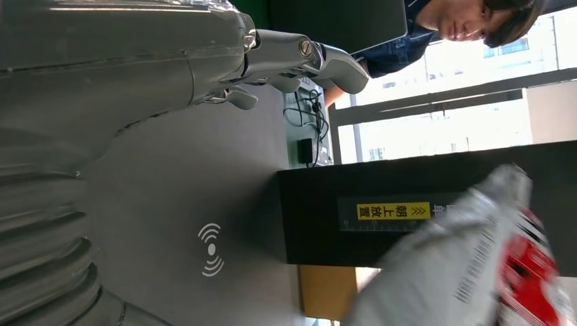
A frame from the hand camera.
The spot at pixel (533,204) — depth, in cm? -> 31.6 centimeters.
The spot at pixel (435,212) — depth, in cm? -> 35.8 centimeters.
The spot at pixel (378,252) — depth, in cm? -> 39.0 centimeters.
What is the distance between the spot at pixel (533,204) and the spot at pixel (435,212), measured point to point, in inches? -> 3.9 inches.
